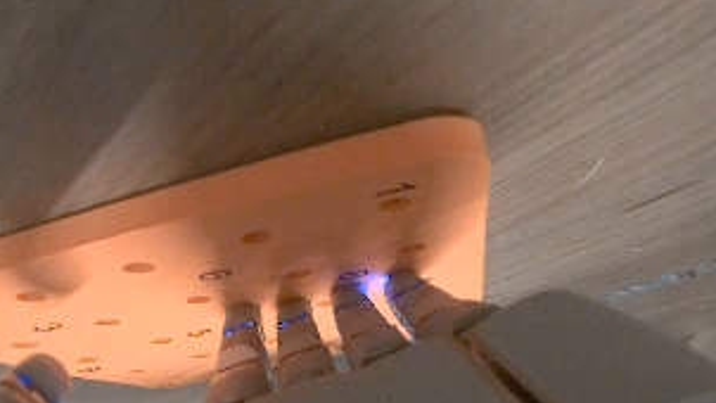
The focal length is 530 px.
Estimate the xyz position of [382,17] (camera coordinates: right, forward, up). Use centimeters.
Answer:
(0.3, 7.6, 2.3)

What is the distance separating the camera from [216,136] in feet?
0.28

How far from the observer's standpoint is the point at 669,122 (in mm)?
110

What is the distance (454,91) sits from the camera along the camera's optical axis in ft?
0.29

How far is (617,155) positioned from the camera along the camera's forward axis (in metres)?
0.12

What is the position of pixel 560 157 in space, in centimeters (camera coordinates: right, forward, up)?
(4.0, 11.5, 0.8)

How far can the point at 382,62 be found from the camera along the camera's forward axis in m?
0.08

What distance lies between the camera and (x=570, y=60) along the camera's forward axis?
0.09 metres

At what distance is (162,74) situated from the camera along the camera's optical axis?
0.246 ft

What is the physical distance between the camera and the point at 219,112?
0.08 metres

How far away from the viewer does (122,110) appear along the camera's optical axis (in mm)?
79

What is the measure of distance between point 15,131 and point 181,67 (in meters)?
0.03

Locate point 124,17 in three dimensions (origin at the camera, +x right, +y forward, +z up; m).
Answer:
(-0.031, 0.067, 0.022)
